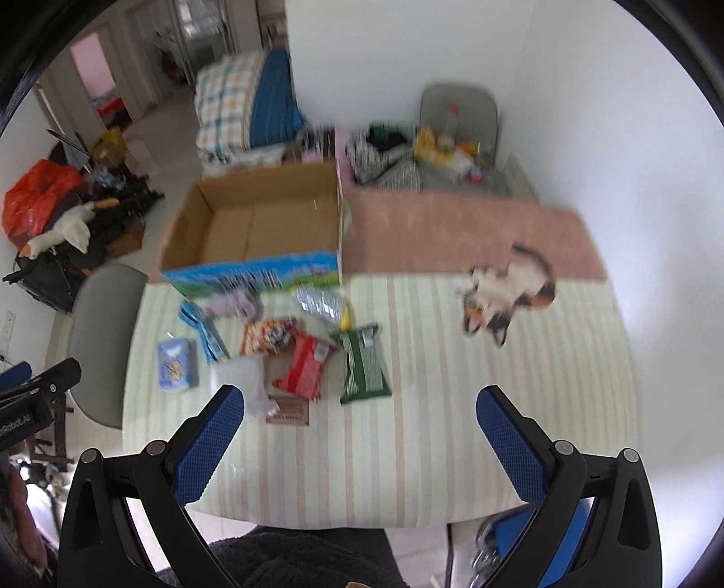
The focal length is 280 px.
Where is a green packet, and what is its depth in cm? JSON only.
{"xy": [365, 380], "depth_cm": 41.1}
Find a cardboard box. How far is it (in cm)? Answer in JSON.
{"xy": [254, 229], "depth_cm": 55.9}
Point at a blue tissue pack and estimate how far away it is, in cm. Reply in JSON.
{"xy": [177, 368], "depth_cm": 40.7}
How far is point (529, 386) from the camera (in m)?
0.43
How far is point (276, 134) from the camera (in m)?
0.99
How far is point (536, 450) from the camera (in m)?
0.06
